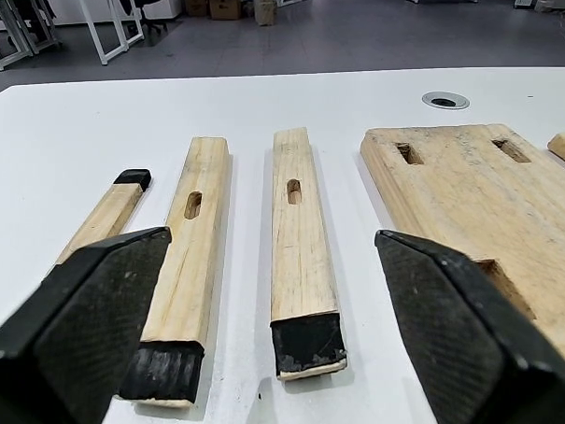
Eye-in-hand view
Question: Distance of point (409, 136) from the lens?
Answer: 10.7 inches

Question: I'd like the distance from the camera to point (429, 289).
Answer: 2.6 inches

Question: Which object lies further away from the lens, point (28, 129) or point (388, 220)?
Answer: point (28, 129)

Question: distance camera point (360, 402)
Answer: 5.2 inches

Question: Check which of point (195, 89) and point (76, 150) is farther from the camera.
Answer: point (195, 89)

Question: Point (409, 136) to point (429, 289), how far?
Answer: 9.4 inches

